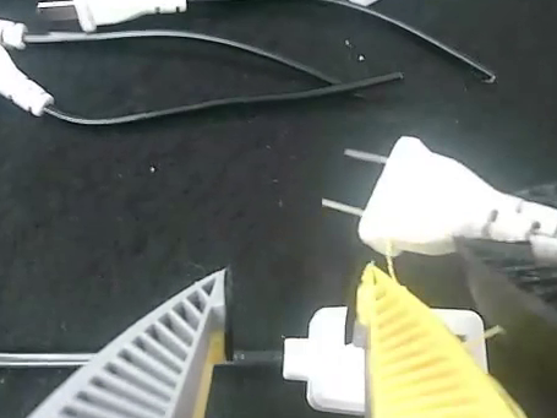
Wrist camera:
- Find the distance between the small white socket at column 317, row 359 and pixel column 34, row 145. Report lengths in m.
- roughly 0.122 metres
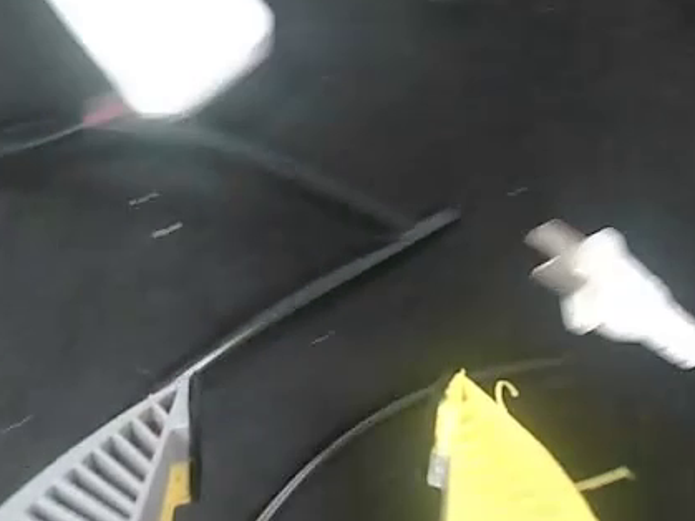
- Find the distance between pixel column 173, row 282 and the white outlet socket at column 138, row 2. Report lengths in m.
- roughly 0.062 metres
